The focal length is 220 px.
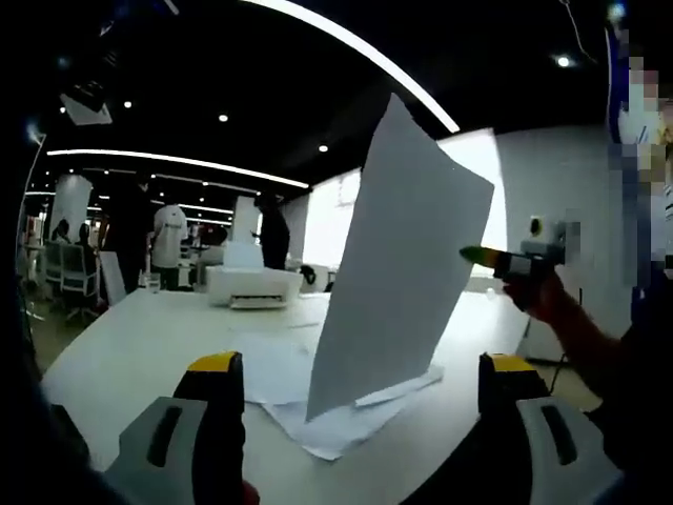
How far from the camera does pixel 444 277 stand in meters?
0.241

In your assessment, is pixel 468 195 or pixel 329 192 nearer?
pixel 468 195

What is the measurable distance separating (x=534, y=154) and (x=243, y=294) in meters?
2.829

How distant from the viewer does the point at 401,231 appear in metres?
0.194

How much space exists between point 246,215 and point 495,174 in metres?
5.702

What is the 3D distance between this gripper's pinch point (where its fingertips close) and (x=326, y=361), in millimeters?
67

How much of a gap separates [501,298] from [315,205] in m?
4.308

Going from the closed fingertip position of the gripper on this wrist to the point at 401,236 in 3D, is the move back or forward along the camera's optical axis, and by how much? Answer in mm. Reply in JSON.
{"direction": "forward", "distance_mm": 70}

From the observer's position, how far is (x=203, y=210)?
5.209 m

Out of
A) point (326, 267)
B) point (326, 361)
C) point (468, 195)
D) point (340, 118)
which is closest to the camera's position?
point (326, 361)

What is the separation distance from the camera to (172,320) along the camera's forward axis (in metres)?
0.455

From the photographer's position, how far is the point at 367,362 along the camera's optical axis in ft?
0.662

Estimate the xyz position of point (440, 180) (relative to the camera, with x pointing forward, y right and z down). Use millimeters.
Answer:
(208, 86, -75)

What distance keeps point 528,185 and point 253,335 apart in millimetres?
2589

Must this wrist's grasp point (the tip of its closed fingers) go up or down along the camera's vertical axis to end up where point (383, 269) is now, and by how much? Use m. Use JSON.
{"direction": "up", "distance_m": 0.036}

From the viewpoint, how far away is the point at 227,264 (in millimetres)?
987

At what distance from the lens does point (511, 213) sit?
74.77 inches

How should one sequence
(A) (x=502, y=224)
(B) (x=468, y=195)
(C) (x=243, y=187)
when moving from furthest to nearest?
(C) (x=243, y=187) → (A) (x=502, y=224) → (B) (x=468, y=195)

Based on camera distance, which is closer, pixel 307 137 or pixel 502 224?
pixel 502 224

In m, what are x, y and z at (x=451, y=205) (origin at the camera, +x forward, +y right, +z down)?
(0.226, 0.105, -0.053)

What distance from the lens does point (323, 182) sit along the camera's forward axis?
4.745 metres

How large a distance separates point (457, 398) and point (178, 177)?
5.846m

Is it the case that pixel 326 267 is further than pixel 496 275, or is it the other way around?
pixel 326 267

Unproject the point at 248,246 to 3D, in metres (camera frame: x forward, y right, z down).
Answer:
(1.116, -0.592, -0.036)

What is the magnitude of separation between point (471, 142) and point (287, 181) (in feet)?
11.991

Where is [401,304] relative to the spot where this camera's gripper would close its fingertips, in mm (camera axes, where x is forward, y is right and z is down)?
(86, 46, 0)

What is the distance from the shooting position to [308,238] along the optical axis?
4.974 metres
